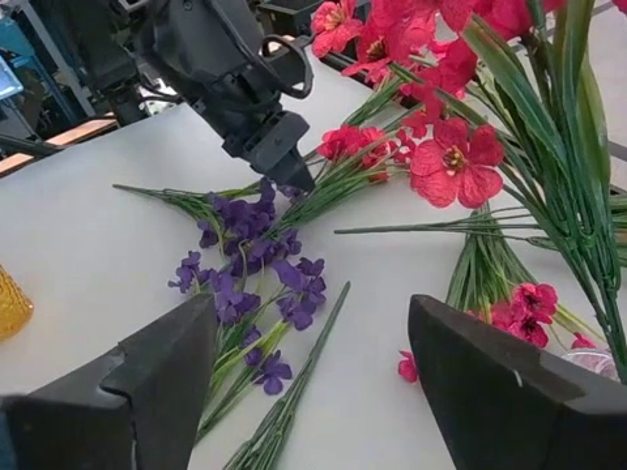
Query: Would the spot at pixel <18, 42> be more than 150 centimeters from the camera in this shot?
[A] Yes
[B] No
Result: [A]
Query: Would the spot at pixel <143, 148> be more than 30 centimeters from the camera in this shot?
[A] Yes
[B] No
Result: [A]
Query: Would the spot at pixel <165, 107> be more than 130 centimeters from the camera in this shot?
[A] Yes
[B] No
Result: [B]
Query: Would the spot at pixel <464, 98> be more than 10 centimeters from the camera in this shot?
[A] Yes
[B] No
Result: [A]
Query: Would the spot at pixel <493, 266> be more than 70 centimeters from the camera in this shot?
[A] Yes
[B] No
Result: [B]
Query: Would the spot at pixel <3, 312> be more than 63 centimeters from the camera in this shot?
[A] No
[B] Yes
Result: [A]
